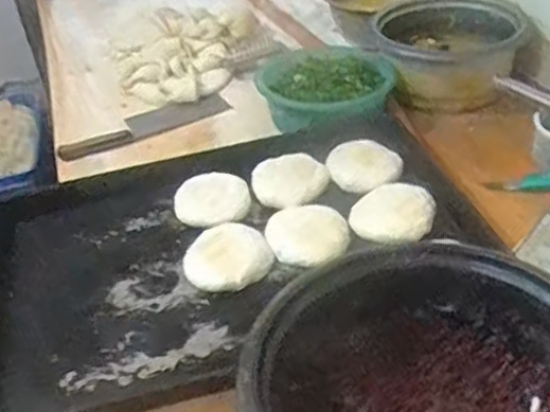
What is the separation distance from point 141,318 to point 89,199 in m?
0.268

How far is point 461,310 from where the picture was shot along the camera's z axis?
65.2cm

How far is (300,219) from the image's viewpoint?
2.929 ft

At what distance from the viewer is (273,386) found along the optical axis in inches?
21.75

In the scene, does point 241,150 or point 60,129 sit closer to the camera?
point 241,150

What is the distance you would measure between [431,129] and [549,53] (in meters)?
0.212

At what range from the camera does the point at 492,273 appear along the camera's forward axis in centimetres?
62.4

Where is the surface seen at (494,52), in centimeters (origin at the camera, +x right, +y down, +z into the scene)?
(35.0, -24.5, 110.0)

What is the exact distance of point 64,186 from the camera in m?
1.015

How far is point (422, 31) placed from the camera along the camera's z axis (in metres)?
1.227

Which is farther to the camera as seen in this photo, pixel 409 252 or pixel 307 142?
pixel 307 142

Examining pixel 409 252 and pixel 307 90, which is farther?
pixel 307 90

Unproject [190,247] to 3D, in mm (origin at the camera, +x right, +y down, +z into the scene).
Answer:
(-108, 53, 882)

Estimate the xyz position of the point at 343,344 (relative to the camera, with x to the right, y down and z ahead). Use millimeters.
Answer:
(63, 127, 636)

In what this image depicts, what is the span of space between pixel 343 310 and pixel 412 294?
6.9 cm

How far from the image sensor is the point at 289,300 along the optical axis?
0.604m

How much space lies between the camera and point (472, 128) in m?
1.129

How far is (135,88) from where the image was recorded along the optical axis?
54.99 inches

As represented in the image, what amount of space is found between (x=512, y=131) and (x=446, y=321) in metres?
0.596

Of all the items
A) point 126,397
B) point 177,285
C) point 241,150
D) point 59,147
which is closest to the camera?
point 126,397

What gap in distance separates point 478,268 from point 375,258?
0.093m

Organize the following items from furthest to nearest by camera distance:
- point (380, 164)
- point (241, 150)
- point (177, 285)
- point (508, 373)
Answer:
point (241, 150), point (380, 164), point (177, 285), point (508, 373)

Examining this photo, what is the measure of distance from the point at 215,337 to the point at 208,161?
34.6cm
